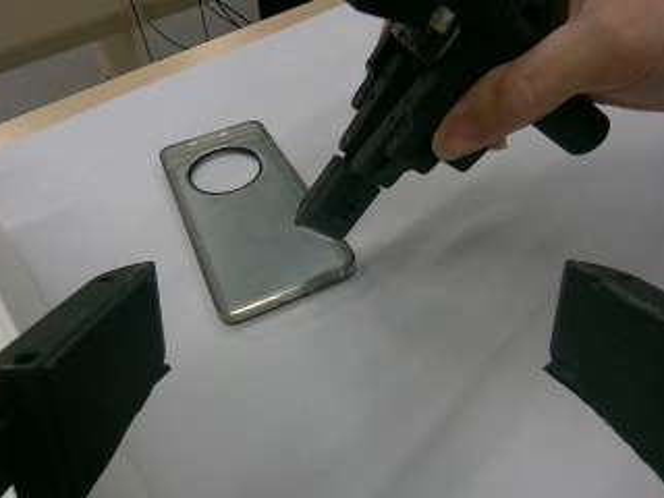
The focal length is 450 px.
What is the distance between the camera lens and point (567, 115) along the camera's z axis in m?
0.21

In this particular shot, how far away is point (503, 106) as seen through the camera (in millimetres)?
157

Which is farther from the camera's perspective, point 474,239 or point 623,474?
point 474,239

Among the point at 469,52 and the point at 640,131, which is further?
the point at 640,131

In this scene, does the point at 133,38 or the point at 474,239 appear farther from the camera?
the point at 133,38

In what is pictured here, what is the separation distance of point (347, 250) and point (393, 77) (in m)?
0.10

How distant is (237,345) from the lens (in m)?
0.22

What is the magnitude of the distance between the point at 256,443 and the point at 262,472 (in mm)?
12

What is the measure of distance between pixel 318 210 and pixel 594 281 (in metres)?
0.15

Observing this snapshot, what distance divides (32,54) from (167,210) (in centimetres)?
151.8

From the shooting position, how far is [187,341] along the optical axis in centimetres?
22.2

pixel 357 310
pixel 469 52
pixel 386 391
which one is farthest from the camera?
pixel 357 310

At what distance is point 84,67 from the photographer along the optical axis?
215.8 cm

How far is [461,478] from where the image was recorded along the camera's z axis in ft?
0.57

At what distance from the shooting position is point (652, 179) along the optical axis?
0.29 meters

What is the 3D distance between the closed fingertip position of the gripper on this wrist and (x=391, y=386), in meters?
0.10

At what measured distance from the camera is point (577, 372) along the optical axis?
91 mm

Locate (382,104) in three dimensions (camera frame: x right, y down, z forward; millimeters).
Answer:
(23, -66, 207)

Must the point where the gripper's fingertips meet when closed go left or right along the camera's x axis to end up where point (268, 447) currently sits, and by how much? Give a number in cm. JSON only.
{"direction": "left", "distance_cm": 3.3}

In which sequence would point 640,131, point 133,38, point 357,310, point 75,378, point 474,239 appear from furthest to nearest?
point 133,38 → point 640,131 → point 474,239 → point 357,310 → point 75,378

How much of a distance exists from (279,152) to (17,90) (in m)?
2.33

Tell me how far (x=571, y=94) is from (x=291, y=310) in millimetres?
154

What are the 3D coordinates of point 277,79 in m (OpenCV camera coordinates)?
(-0.052, -0.159, 0.421)

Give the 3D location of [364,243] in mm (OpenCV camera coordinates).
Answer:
(19, -3, 264)

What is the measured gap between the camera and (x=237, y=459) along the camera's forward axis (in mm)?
181

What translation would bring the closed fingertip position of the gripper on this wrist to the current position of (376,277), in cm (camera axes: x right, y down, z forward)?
(1.7, 0.8, 13.2)

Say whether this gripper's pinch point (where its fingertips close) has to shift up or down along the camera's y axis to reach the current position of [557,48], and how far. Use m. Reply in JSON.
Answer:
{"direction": "up", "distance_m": 0.075}
